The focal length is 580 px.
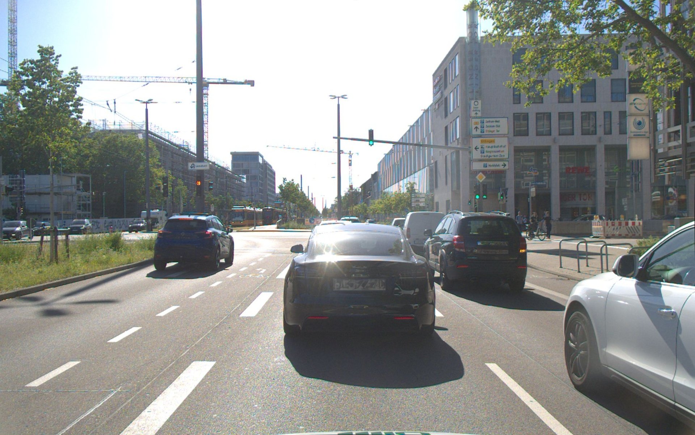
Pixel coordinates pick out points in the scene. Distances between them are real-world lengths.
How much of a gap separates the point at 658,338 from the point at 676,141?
2633 cm

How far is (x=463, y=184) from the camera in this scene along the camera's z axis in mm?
66817

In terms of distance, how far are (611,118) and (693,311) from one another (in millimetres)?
69133

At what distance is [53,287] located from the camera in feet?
40.5

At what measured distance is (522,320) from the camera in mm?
9037

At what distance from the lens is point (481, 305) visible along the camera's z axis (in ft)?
35.1

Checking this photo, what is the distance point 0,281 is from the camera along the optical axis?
12.2m

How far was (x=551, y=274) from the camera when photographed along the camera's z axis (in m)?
16.8

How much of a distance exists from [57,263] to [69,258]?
3.03 ft

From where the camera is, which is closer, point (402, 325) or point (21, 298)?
point (402, 325)

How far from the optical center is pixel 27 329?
8.09 meters

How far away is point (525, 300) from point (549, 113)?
59382 mm

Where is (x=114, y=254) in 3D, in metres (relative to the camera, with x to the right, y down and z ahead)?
(-7.22, 1.16, 17.66)

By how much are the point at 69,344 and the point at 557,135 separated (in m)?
66.0

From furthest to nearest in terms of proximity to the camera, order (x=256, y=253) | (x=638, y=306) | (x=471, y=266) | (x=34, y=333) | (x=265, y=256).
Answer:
(x=256, y=253) → (x=265, y=256) → (x=471, y=266) → (x=34, y=333) → (x=638, y=306)

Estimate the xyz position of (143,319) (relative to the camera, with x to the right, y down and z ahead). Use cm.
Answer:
(-318, 152, 887)

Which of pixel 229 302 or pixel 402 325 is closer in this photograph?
pixel 402 325

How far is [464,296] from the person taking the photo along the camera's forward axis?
11912 mm

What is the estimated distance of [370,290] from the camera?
275 inches

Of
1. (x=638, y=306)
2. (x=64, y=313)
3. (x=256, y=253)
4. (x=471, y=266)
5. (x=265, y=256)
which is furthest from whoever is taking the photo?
(x=256, y=253)

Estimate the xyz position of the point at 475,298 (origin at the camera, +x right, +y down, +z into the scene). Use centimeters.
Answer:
(245, 161, 1176)

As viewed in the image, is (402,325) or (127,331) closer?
(402,325)

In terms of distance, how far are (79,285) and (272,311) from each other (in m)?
5.74
